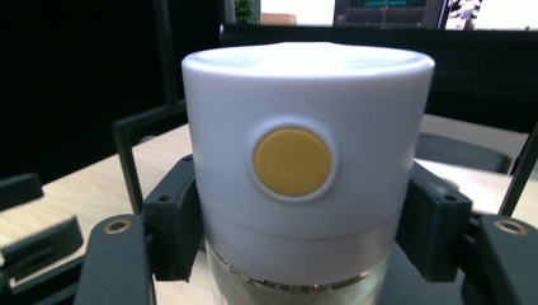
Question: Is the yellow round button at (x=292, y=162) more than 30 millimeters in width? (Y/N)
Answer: N.

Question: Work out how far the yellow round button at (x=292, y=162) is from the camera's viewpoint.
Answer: About 5.7 centimeters from the camera.

